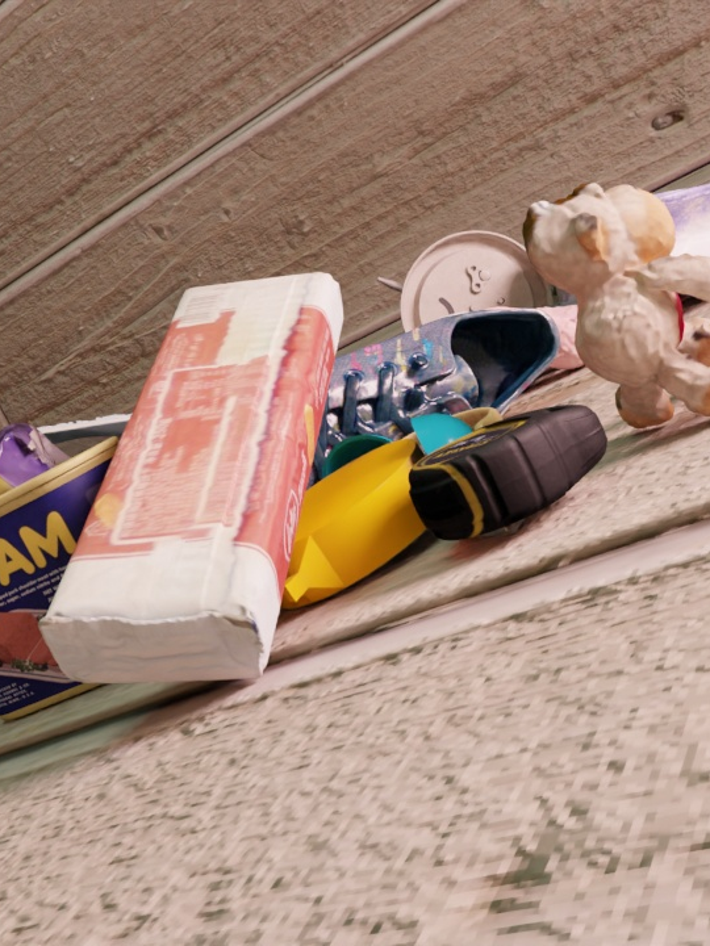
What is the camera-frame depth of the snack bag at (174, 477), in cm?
48.2
